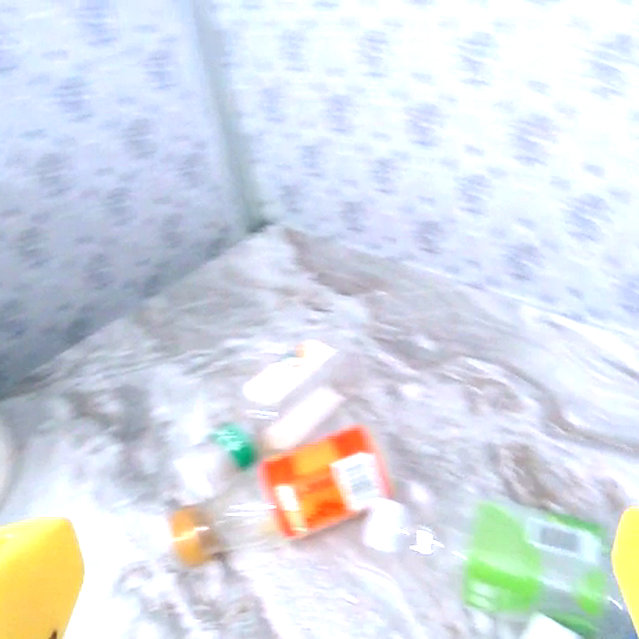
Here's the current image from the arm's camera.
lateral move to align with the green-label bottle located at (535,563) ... Right: 4 inches.
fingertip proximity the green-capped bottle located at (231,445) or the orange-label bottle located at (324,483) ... The orange-label bottle.
